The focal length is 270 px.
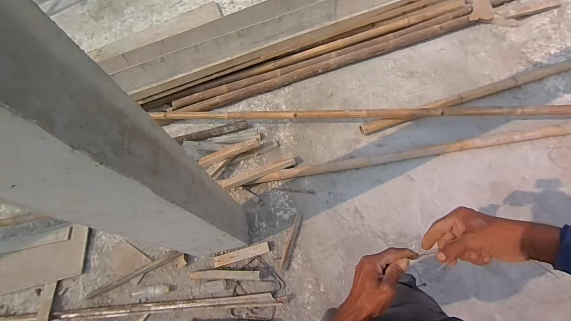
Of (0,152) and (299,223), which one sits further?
(299,223)

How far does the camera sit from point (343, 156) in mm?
1704

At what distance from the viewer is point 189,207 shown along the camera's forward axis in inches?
32.73

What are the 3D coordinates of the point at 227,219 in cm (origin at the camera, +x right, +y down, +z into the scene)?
(-26.4, 26.6, 122.1)

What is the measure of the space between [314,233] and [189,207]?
89.3 centimetres

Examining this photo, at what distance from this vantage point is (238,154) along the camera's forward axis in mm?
1734

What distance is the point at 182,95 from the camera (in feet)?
6.60

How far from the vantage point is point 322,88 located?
1.98 metres

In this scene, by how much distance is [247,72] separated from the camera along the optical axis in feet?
6.75

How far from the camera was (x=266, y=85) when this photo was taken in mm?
1978

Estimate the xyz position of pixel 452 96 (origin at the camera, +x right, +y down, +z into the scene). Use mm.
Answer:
(1113, -426, 1794)

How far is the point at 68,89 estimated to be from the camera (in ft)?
1.51

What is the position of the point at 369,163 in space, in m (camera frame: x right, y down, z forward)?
(0.514, 0.019, 1.651)

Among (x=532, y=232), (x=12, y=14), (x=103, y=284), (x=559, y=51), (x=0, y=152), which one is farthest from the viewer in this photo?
(x=559, y=51)

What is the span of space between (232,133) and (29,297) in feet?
5.36

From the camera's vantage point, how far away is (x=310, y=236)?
1.54m

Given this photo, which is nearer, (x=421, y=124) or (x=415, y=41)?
(x=421, y=124)

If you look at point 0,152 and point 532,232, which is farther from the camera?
point 0,152

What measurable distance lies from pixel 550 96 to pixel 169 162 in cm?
234.7

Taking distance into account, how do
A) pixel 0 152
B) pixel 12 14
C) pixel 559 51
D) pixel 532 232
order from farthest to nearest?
pixel 559 51 → pixel 0 152 → pixel 12 14 → pixel 532 232

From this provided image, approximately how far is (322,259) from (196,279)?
71.4 centimetres

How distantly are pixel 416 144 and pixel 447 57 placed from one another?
803 mm

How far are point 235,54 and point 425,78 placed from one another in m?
1.39
